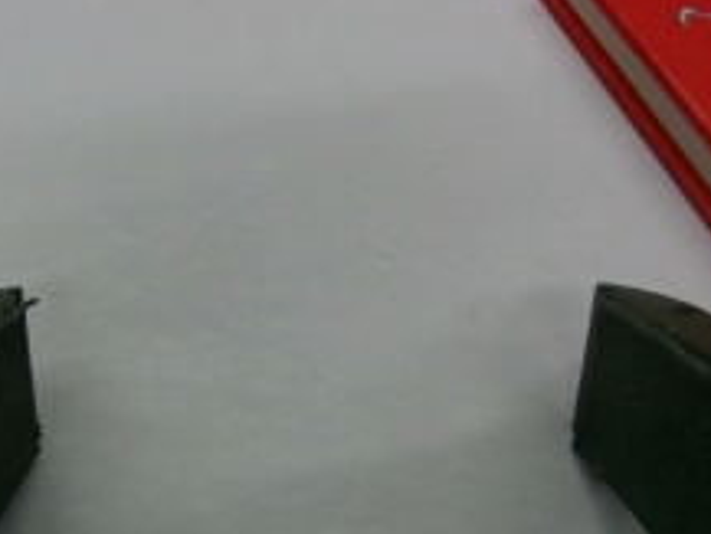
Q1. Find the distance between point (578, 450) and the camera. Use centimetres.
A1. I'd say 10.5 centimetres.

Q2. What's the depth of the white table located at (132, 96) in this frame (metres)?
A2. That's 0.129 metres.

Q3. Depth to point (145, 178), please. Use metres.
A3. Approximately 0.120 metres.

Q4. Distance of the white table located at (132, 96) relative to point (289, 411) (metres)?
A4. About 0.067 metres.

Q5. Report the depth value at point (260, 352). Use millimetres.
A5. That's 107 millimetres.

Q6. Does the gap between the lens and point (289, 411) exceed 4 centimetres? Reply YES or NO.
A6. YES

